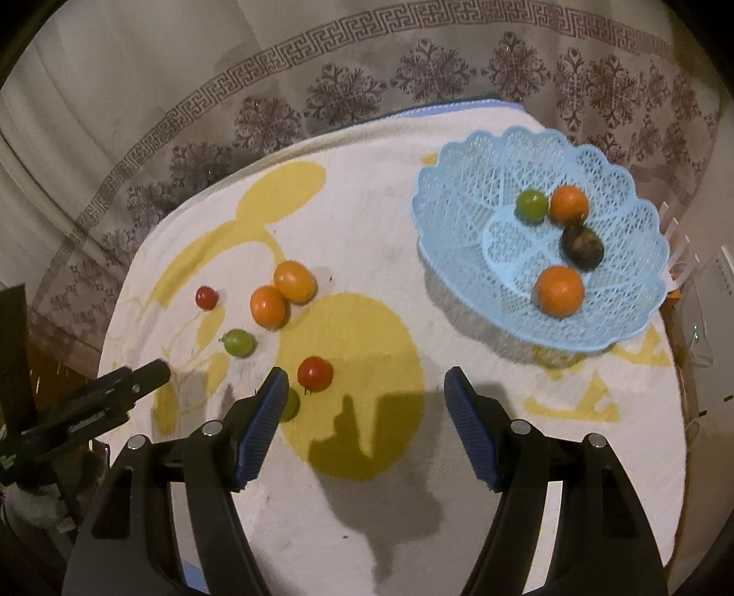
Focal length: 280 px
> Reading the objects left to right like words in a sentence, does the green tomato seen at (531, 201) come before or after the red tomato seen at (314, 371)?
after
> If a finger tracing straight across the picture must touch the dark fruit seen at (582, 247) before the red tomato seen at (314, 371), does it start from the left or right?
right
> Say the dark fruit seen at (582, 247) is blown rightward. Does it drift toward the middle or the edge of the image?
the edge
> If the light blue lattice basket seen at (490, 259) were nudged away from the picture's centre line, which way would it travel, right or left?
right
